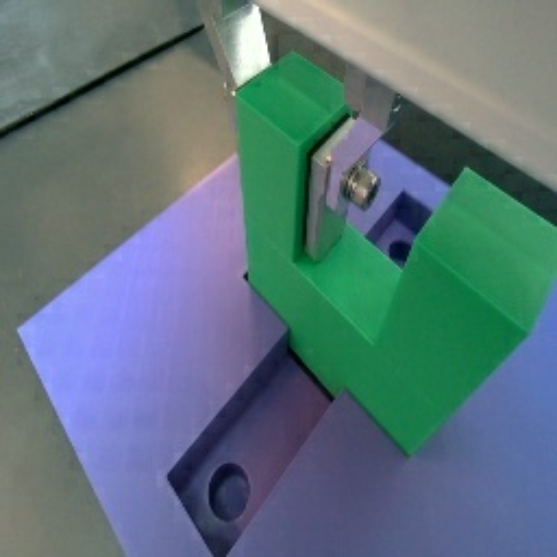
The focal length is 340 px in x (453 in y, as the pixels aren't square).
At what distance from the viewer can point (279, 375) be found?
18.1cm

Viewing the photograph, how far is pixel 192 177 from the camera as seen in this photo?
0.305m

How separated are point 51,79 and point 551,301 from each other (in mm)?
448

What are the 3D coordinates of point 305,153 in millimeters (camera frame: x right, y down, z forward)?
(11, -31, 112)

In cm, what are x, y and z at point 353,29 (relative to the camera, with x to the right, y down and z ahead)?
(1.7, -4.0, 7.2)

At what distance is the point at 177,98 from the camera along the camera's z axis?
363 mm

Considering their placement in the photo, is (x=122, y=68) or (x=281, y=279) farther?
(x=122, y=68)

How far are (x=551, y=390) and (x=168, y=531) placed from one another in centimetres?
17.5

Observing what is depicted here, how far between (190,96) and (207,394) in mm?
286

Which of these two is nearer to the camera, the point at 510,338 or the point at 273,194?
the point at 510,338

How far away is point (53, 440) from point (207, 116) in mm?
255

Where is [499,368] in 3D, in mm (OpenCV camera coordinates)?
(109, 33, 162)

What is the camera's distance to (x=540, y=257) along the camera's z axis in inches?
3.50

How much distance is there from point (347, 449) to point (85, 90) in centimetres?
38.9

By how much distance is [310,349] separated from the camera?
0.171 m

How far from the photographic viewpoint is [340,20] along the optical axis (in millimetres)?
74

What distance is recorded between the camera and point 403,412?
136 millimetres

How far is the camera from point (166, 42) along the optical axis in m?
0.413

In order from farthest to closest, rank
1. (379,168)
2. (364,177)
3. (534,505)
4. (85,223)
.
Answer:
(85,223) > (379,168) > (534,505) > (364,177)

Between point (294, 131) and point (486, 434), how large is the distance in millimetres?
128

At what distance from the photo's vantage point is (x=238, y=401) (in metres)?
0.163

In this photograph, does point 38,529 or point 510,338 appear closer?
point 510,338

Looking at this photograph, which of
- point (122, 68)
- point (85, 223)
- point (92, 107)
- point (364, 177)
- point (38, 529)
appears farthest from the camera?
point (122, 68)
